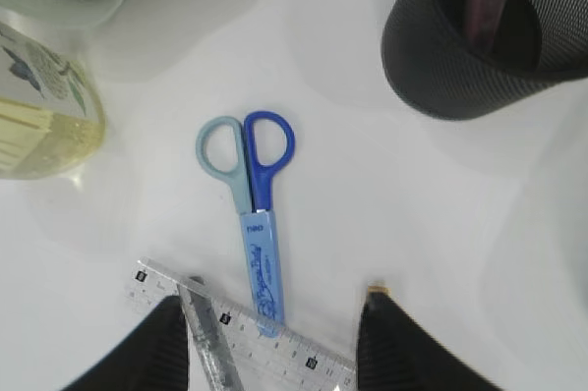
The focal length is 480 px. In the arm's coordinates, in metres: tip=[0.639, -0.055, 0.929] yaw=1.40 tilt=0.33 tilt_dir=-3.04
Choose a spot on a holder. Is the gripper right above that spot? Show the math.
Holder: pixel (469, 69)
Going straight down, the gripper lands at: (290, 223)
Offset right in the image ≈ 0.069 m
Offset up in the image ≈ 0.069 m
Image right, in the arm's axes = (cos(yaw), sin(yaw)) = (cos(1.40), sin(1.40)) = (0.170, 0.985)
Image up, in the arm's axes = (-sin(yaw), cos(yaw)) = (-0.985, 0.170)
Move = offset right × image right + offset up × image up = 0.069 × (0.170, 0.985) + 0.069 × (-0.985, 0.170) = (-0.056, 0.080) m
Target = tip + move = (0.639, -0.055) + (-0.056, 0.080) = (0.583, 0.025) m
Distance to move = √((-0.056)² + 0.080²) = 0.098 m
Lined up (within 0.02 m)? 0.098 ≥ 0.02, so no
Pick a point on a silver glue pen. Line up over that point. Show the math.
Silver glue pen: pixel (220, 382)
Going straight down, the gripper lands at: (290, 223)
Offset right in the image ≈ -0.036 m
Offset up in the image ≈ -0.083 m
Image right, in the arm's axes = (cos(yaw), sin(yaw)) = (cos(1.40), sin(1.40)) = (0.170, 0.985)
Image up, in the arm's axes = (-sin(yaw), cos(yaw)) = (-0.985, 0.170)
Move = offset right × image right + offset up × image up = -0.036 × (0.170, 0.985) + (-0.083) × (-0.985, 0.170) = (0.076, -0.050) m
Target = tip + move = (0.639, -0.055) + (0.076, -0.050) = (0.715, -0.105) m
Distance to move = √(0.076² + (-0.050)²) = 0.091 m
Lined up already (within 0.02 m)? 0.091 ≥ 0.02, so no
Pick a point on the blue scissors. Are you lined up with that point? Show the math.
Blue scissors: pixel (255, 206)
Going straight down, the gripper lands at: (290, 223)
Offset right in the image ≈ -0.019 m
Offset up in the image ≈ 0.010 m
Image right, in the arm's axes = (cos(yaw), sin(yaw)) = (cos(1.40), sin(1.40)) = (0.170, 0.985)
Image up, in the arm's axes = (-sin(yaw), cos(yaw)) = (-0.985, 0.170)
Move = offset right × image right + offset up × image up = -0.019 × (0.170, 0.985) + 0.010 × (-0.985, 0.170) = (-0.013, -0.017) m
Target = tip + move = (0.639, -0.055) + (-0.013, -0.017) = (0.626, -0.072) m
Distance to move = √((-0.013)² + (-0.017)²) = 0.021 m
Lined up (within 0.02 m)? 0.021 ≥ 0.02, so no
